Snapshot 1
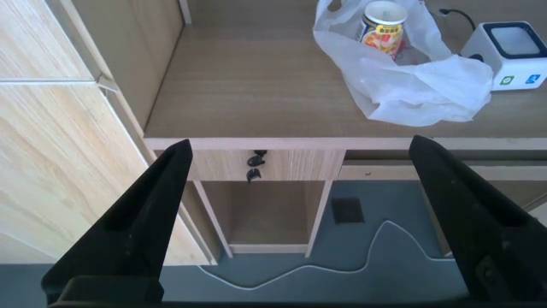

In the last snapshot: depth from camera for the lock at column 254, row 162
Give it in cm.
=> 50.7 centimetres
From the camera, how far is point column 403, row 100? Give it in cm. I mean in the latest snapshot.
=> 39.2 centimetres
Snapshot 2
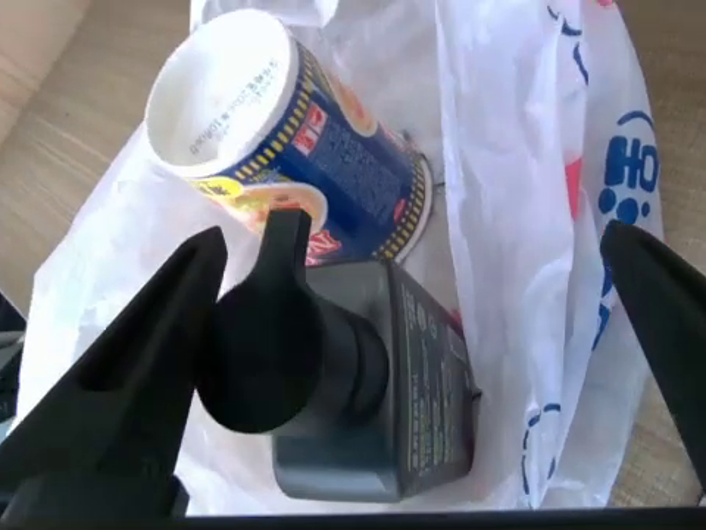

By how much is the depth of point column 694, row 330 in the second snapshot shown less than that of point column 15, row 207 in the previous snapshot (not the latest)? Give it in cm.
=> 50.7 centimetres
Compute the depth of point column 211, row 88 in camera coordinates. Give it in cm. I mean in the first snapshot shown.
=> 49.5 centimetres
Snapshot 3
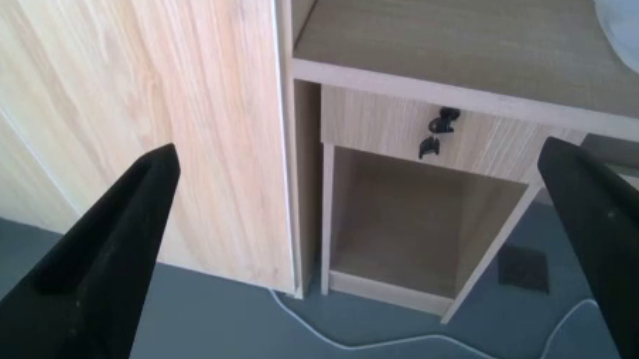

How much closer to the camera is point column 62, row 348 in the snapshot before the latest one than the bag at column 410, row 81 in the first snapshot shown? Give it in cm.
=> 18.2 centimetres
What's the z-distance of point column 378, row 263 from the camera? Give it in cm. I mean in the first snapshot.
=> 106.2 centimetres
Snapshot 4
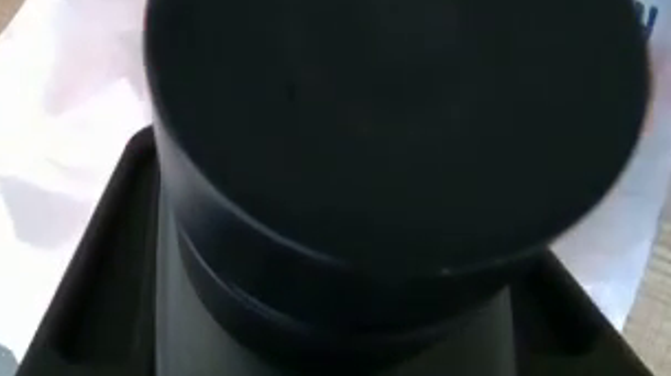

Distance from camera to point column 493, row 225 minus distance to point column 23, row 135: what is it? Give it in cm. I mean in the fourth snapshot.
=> -18.7 centimetres
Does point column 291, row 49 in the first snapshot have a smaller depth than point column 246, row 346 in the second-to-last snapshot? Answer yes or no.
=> yes
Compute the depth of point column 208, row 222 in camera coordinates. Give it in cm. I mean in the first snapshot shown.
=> 87.7 centimetres
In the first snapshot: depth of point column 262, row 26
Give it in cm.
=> 61.9 centimetres
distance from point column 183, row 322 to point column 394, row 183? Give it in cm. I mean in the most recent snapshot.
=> 3.4 centimetres
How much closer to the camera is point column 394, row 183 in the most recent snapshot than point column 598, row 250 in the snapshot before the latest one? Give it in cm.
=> 5.6 centimetres
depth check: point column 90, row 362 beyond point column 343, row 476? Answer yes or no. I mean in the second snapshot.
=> no
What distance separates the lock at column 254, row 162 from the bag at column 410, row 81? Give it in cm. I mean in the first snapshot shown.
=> 28.3 centimetres
